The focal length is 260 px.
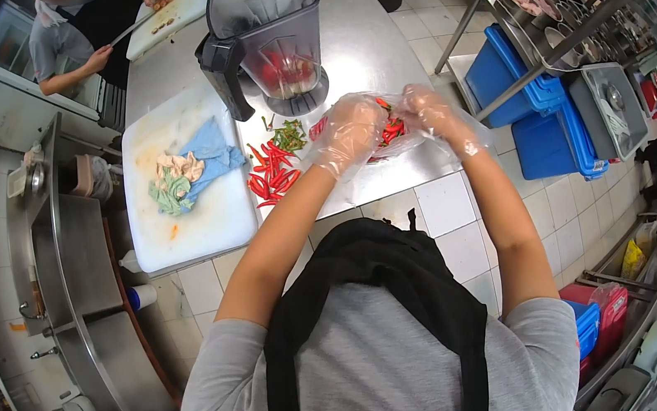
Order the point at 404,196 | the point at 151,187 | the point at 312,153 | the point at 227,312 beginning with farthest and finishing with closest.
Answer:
the point at 404,196 → the point at 151,187 → the point at 312,153 → the point at 227,312

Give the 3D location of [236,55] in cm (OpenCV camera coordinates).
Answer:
(-11.1, -18.0, 25.4)

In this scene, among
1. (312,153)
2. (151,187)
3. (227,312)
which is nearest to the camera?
(227,312)

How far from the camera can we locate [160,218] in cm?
48.7

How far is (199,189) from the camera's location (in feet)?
1.552

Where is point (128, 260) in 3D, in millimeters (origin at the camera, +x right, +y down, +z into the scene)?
(-1317, 348, 1257)

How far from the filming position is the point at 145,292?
1307mm

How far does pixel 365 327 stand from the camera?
0.240 metres

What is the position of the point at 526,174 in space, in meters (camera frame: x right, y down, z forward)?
(1.265, -0.210, 1.263)

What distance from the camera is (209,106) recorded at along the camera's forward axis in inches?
19.24

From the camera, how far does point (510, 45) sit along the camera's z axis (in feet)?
2.176

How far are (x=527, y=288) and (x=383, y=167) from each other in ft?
1.120

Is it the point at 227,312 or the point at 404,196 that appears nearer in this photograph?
the point at 227,312

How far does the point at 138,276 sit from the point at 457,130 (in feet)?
6.010

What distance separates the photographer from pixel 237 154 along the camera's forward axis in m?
0.479

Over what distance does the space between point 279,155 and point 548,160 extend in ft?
5.226

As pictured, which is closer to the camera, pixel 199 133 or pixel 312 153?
pixel 312 153

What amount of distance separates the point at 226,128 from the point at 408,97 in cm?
36.0

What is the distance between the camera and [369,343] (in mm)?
221

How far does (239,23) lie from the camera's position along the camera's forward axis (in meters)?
0.333

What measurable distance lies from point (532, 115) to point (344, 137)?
1399 millimetres

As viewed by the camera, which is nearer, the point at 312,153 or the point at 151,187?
the point at 312,153

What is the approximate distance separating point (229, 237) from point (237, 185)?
102 mm
